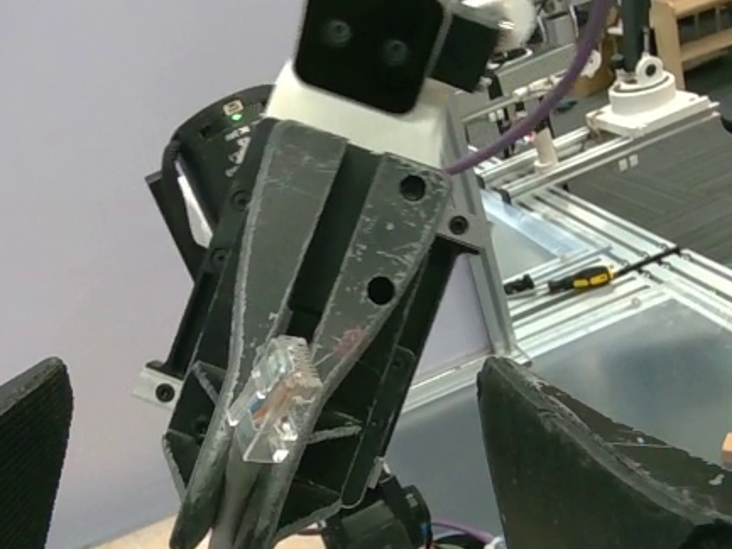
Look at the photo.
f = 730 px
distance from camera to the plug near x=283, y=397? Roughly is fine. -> It's roughly 13 cm from the lens.
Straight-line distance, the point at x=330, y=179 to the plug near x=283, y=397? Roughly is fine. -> That's roughly 9 cm.
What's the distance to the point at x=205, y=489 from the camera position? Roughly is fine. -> Roughly 14 cm from the viewpoint.
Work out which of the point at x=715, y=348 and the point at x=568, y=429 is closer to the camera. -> Looks like the point at x=568, y=429.
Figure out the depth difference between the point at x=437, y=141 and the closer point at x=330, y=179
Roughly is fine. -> My estimate is 4 cm.
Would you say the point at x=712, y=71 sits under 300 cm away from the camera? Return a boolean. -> false
